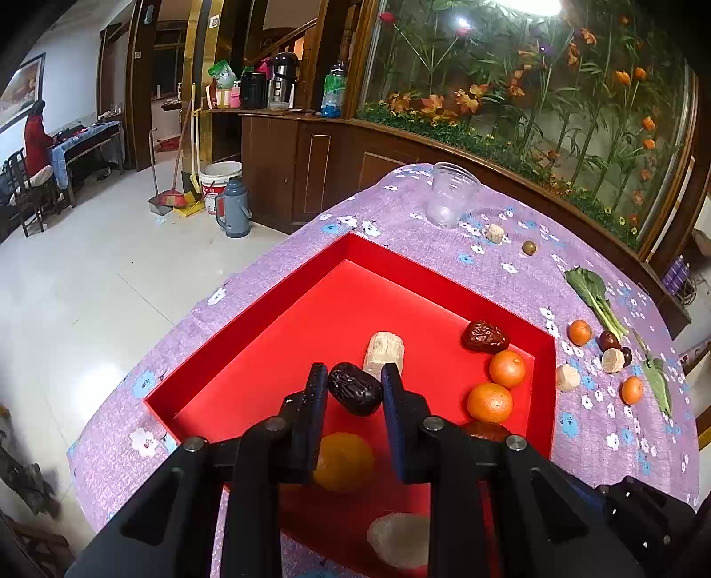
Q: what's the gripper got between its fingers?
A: a dark, shiny, wrinkled date
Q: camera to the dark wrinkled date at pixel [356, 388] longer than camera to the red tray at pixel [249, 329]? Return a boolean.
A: false
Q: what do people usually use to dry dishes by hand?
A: a dish towel
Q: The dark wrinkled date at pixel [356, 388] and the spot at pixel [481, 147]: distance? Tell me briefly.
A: They're about 1.384 m apart.
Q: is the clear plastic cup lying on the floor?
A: no, it's standing on the table.
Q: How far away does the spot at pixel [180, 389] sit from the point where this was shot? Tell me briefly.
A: Roughly 0.139 m from the viewpoint.
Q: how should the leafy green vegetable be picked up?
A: grip it gently by the thick stems so the leaves don't tear.
